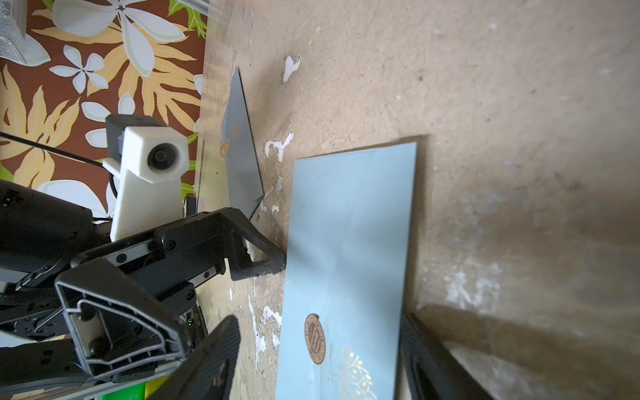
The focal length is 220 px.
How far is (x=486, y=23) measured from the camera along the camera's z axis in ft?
0.262

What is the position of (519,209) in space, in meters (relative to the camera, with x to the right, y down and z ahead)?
(0.063, 0.003, 0.070)

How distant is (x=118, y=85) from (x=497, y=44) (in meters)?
0.803

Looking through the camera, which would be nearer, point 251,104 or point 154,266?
point 154,266

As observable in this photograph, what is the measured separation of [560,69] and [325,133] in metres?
0.110

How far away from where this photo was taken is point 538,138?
0.067m

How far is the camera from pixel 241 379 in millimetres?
261

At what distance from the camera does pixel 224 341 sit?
8.0cm

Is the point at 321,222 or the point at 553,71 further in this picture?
the point at 321,222

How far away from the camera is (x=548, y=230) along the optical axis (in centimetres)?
6.5

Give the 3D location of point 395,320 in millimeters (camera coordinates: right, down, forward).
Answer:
(35, 50, 100)

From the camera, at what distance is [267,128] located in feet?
0.778

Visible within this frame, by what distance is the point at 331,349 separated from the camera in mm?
131

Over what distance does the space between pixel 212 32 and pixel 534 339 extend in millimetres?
711

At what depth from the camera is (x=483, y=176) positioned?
0.256ft

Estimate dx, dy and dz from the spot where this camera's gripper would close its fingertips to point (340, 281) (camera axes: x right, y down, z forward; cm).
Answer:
(1.2, -0.6, 3.5)

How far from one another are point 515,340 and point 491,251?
25mm

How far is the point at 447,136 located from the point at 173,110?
776 millimetres

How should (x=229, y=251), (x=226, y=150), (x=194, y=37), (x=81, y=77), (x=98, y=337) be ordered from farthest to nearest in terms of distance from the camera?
(x=194, y=37), (x=81, y=77), (x=226, y=150), (x=229, y=251), (x=98, y=337)

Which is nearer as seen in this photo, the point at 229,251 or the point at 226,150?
the point at 229,251

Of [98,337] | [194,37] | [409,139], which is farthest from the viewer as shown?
[194,37]

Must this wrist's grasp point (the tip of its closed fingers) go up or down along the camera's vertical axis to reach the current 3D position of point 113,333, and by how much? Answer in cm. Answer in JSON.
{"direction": "down", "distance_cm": 2.6}

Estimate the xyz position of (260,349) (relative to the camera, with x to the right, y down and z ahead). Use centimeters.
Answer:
(-5.8, 14.0, 22.4)

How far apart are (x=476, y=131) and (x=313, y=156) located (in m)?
0.104

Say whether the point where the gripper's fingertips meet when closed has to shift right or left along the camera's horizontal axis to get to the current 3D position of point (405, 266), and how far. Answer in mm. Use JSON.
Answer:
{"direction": "right", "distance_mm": 38}

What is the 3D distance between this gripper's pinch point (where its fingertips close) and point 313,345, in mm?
65

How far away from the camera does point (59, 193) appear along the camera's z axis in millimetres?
540
